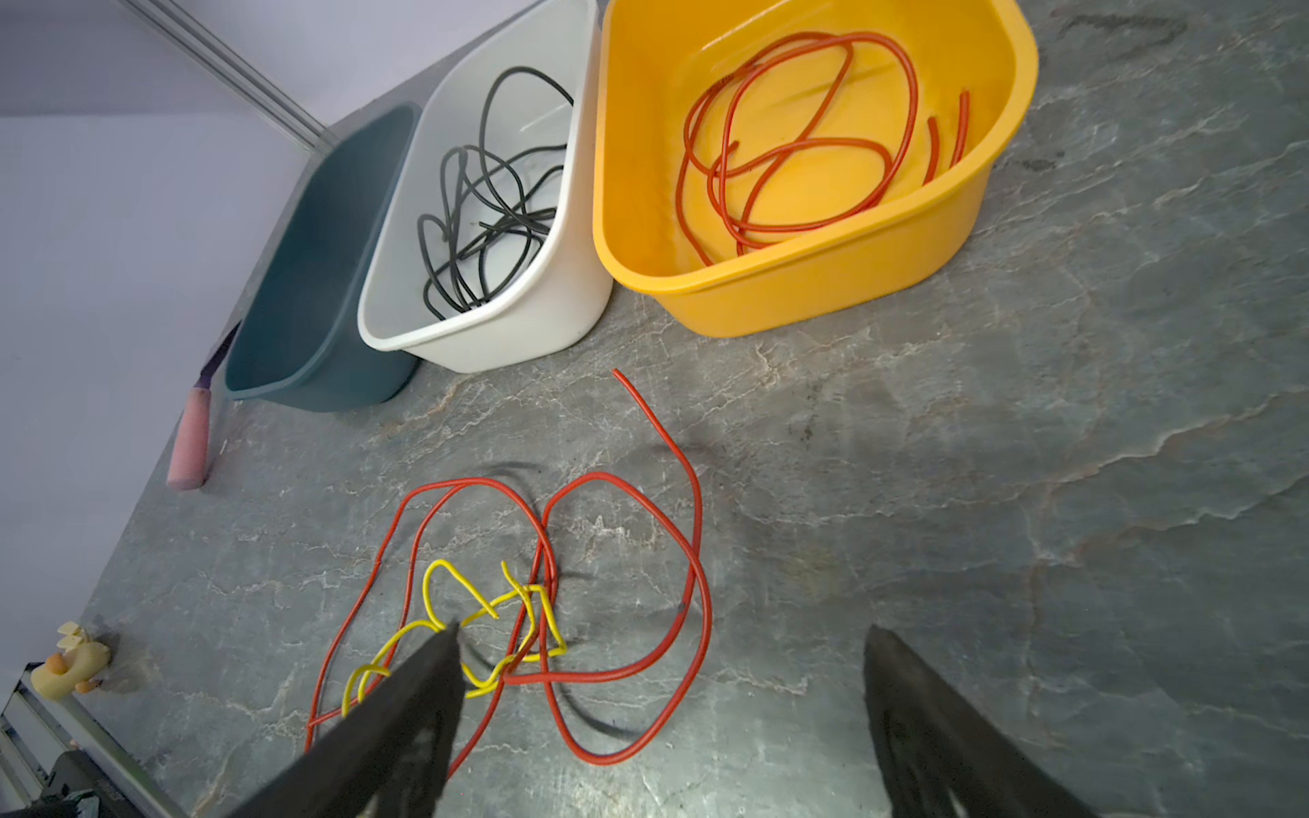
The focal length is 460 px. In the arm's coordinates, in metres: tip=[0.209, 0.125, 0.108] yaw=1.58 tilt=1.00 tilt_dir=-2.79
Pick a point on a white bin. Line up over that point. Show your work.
White bin: pixel (547, 308)
Spot straight below the gripper: (780, 642)
Gap right in the image ≈ -0.093 m
Gap up in the image ≈ 0.146 m
Image right, in the arm's axes = (cos(yaw), sin(yaw)) = (cos(1.58), sin(1.58)) = (-0.009, 1.000)
Image up, in the arm's axes = (-sin(yaw), cos(yaw)) = (-1.000, -0.009)
Move = gap right * image right + gap up * image up = -0.093 * (-0.009, 1.000) + 0.146 * (-1.000, -0.009) = (-0.145, -0.094) m
New position = tip + move = (0.209, 0.125) + (-0.145, -0.094) = (0.064, 0.031) m
Distance to move = sqrt((-0.145)^2 + (-0.094)^2) = 0.173 m
Lined up to begin with (within 0.02 m)? 0.173 >= 0.02, so no
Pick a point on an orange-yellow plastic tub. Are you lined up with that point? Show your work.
Orange-yellow plastic tub: pixel (675, 43)
Spot straight below the gripper: (780, 642)
Gap right in the image ≈ -0.024 m
Gap up in the image ≈ 0.332 m
Image right, in the arm's axes = (cos(yaw), sin(yaw)) = (cos(1.58), sin(1.58)) = (-0.009, 1.000)
Image up, in the arm's axes = (-sin(yaw), cos(yaw)) = (-1.000, -0.009)
Move = gap right * image right + gap up * image up = -0.024 * (-0.009, 1.000) + 0.332 * (-1.000, -0.009) = (-0.332, -0.027) m
New position = tip + move = (0.209, 0.125) + (-0.332, -0.027) = (-0.123, 0.098) m
Distance to move = sqrt((-0.332)^2 + (-0.027)^2) = 0.333 m
Lined up (within 0.02 m)? 0.333 >= 0.02, so no
